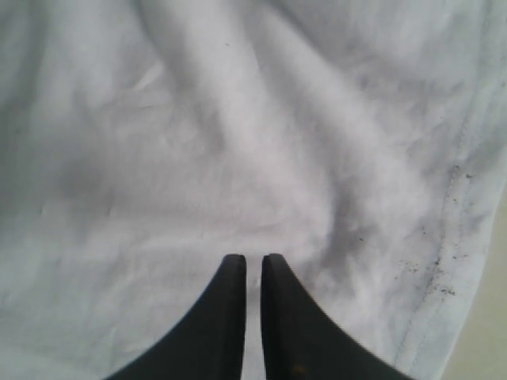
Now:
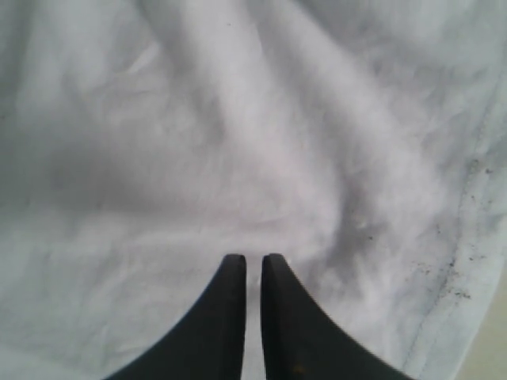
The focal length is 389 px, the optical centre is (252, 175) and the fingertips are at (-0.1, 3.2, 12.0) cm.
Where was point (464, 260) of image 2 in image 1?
[448, 259]
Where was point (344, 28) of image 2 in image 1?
[334, 48]
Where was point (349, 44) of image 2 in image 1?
[338, 62]
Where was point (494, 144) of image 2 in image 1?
[473, 151]
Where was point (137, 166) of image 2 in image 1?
[142, 176]
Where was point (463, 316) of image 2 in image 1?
[449, 311]
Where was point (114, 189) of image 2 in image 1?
[120, 198]
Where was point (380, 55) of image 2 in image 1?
[367, 71]
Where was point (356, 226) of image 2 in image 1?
[347, 229]
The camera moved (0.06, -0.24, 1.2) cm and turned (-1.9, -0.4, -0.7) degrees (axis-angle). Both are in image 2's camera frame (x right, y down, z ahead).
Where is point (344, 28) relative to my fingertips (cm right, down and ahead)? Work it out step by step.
Same point in image 1: (334, 48)
Lens distortion: small
With the camera's turn undone = (334, 48) rotated by (1.9, 0.4, 0.7) degrees = (339, 34)
Shift in y = 34 - 28 = 6 px, too small to triangulate
Depth ≈ 15.4 cm
Right of the camera = (x - centre x) * depth / focal length = (344 - 252) * 15.4 / 389 = 3.6 cm
Down from the camera = (y - centre y) * depth / focal length = (28 - 175) * 15.4 / 389 = -5.8 cm
From the fingertips = (right, down, depth) - fingertips = (3.6, -5.8, 15.4) - (-0.1, 3.2, 12.0) = (3.7, -9.0, 3.4) cm
Between the fingers? no
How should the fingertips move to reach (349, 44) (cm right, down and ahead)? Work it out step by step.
Same point in image 1: (338, 62)
Lens distortion: small
With the camera's turn undone = (338, 62) rotated by (1.9, 0.4, 0.7) degrees = (343, 49)
Shift in x = 343 - 349 = -6 px, too small to triangulate
Depth ≈ 15.4 cm
Right of the camera = (x - centre x) * depth / focal length = (349 - 252) * 15.4 / 389 = 3.8 cm
Down from the camera = (y - centre y) * depth / focal length = (44 - 175) * 15.4 / 389 = -5.2 cm
From the fingertips = (right, down, depth) - fingertips = (3.8, -5.2, 15.4) - (-0.1, 3.2, 12.0) = (3.9, -8.4, 3.4) cm
Between the fingers? no
